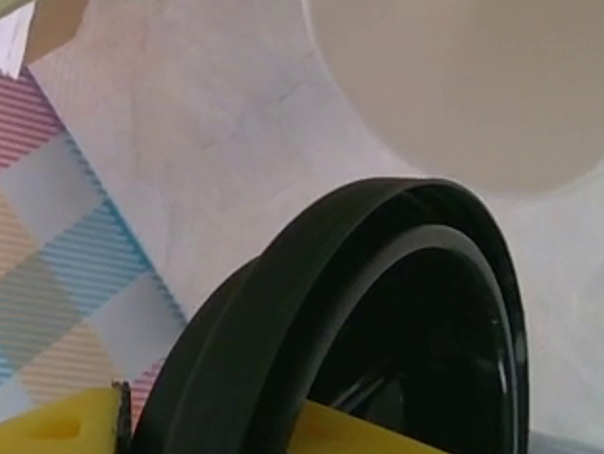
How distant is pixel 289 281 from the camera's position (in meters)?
0.07

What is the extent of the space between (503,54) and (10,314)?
0.65m

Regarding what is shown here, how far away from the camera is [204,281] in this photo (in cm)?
67.8

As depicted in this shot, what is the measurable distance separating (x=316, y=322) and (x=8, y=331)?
716mm

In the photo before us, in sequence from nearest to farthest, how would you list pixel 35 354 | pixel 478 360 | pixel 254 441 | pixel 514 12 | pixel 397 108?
pixel 254 441, pixel 478 360, pixel 514 12, pixel 397 108, pixel 35 354

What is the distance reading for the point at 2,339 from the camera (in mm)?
719

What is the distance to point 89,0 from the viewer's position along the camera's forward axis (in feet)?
1.70

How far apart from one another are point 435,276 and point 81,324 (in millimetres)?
698

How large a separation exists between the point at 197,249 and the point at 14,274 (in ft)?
0.70

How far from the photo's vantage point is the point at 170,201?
0.62 meters

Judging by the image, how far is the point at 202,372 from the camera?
0.07 metres

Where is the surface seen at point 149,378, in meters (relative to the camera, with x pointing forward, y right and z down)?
(0.811, -0.164, 0.161)

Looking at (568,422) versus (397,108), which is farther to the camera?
(568,422)

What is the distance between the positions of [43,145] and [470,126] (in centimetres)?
63.0

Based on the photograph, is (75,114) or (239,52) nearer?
(239,52)

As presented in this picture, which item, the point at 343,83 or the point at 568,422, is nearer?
the point at 343,83

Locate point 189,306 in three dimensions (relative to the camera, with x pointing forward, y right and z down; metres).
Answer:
(0.747, -0.111, 0.078)

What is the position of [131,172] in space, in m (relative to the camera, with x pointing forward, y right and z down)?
(0.647, -0.148, -0.047)

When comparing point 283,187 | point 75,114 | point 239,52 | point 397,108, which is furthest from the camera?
point 75,114

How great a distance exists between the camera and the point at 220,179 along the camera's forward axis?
0.54m

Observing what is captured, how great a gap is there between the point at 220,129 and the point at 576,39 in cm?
35.3

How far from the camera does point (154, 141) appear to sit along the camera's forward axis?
580 millimetres

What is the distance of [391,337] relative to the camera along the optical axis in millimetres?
132
